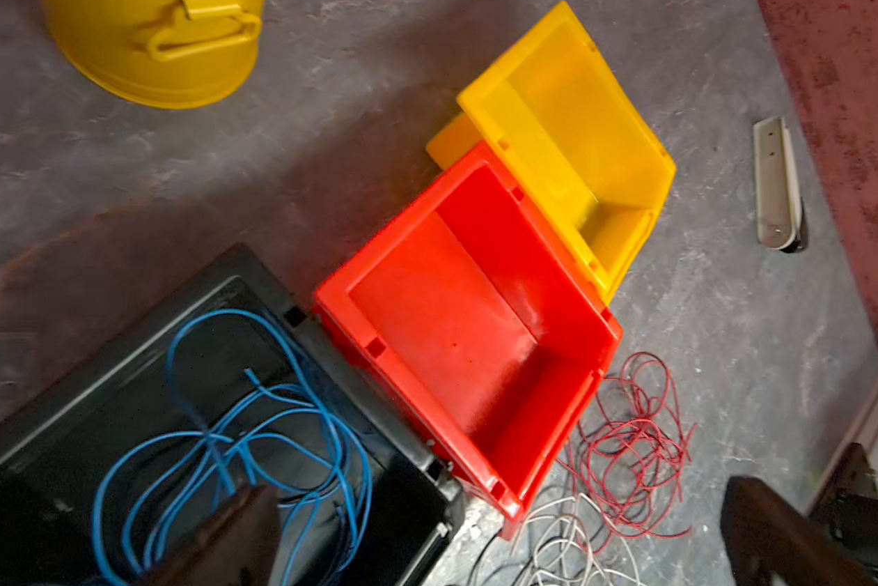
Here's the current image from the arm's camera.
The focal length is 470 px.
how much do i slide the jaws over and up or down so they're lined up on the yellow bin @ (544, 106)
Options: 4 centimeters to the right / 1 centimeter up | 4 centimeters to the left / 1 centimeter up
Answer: 4 centimeters to the right / 1 centimeter up
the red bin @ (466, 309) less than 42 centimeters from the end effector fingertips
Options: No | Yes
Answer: Yes
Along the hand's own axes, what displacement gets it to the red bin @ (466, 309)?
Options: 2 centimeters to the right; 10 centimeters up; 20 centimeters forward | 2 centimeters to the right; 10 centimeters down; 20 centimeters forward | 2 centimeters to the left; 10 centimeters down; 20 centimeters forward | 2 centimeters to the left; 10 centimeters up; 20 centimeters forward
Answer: 2 centimeters to the left; 10 centimeters down; 20 centimeters forward
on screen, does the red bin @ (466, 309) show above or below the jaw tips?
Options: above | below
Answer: above
